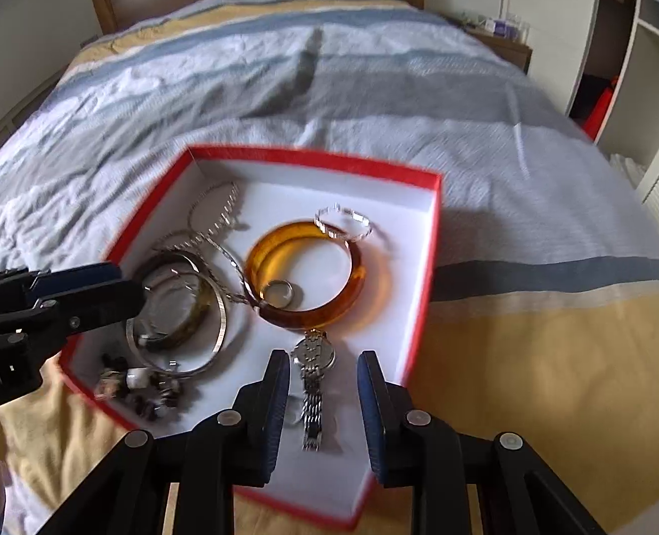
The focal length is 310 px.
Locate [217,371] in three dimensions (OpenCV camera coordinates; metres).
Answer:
(-0.066, 0.061, 0.166)

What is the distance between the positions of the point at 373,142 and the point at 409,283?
143mm

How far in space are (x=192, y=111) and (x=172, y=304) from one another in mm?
284

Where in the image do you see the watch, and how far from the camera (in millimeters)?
[313, 365], 157 millimeters

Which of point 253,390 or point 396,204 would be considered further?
point 396,204

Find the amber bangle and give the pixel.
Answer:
[356,289]

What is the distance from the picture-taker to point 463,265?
0.182 meters

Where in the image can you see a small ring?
(281, 292)

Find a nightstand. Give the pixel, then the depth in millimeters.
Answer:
(513, 51), 1021 millimeters

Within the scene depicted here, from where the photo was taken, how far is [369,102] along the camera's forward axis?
30.9cm

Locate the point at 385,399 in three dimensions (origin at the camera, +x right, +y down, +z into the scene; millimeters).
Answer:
(17, 40, 87)

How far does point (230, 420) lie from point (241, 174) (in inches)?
8.24

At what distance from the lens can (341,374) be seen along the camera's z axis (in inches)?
6.33

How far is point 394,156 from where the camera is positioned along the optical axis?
24.5cm

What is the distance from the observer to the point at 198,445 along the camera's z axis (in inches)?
2.45

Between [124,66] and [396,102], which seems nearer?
[396,102]

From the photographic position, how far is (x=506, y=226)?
0.194 meters

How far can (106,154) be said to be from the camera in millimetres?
323

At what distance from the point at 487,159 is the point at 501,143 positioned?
4.4cm

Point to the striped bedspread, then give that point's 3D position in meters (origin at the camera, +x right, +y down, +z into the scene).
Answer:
[367, 89], at (0.047, -0.218, 0.332)

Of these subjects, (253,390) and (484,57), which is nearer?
(253,390)

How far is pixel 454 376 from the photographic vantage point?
148 mm
